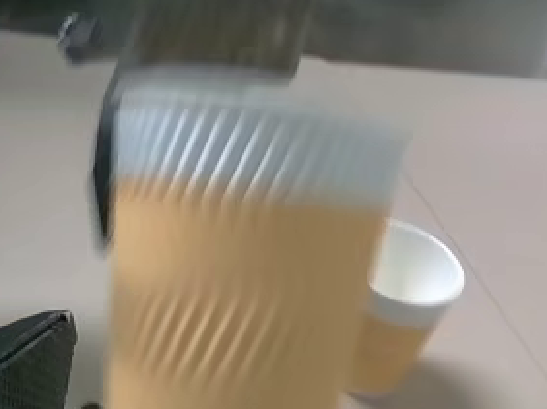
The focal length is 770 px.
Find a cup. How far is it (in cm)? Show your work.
Position in the image: (419, 274)
Opposite edges: (381, 393), (432, 234)
Size in pixels = √((432 - 381)² + (393 - 234)²) = 167 px
Physical size ≈ 9.8 cm
Depth = focal length · physical size / size in pixels = 770 · 9.8 / 167 = 45.2 cm
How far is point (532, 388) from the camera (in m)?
0.485
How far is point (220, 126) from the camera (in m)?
0.149
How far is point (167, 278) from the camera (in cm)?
16.0
